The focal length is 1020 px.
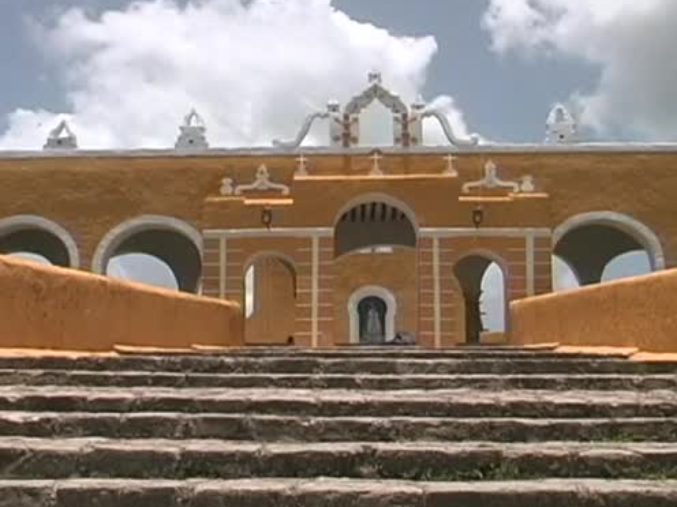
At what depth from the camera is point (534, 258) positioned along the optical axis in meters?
16.5

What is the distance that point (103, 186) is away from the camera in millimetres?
18666

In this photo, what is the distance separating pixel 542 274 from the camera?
53.8 feet

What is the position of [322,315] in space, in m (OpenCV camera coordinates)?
(-0.25, 1.01, 16.53)

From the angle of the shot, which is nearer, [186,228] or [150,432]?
[150,432]

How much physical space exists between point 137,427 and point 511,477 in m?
1.88

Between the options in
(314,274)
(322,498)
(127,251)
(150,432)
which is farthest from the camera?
(127,251)

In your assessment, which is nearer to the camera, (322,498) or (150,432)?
(322,498)

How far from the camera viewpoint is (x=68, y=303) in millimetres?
7563

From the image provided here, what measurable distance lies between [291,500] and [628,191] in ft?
49.8

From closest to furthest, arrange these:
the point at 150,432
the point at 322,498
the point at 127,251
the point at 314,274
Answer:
the point at 322,498
the point at 150,432
the point at 314,274
the point at 127,251

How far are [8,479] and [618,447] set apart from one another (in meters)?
2.81

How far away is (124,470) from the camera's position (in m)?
4.58

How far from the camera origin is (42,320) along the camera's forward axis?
7.17 meters

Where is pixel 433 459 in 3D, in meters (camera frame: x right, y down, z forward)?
(0.44, 0.95, 4.66)

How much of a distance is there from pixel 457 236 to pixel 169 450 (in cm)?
1224

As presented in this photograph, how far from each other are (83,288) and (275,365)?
74.5 inches

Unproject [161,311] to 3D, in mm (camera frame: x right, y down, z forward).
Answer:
(-1706, 560, 9827)

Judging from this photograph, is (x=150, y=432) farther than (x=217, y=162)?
No

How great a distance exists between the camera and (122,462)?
4.60 m

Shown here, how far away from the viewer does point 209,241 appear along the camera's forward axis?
1695cm

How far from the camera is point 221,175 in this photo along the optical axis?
18610 millimetres

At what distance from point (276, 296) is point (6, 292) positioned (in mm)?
17935
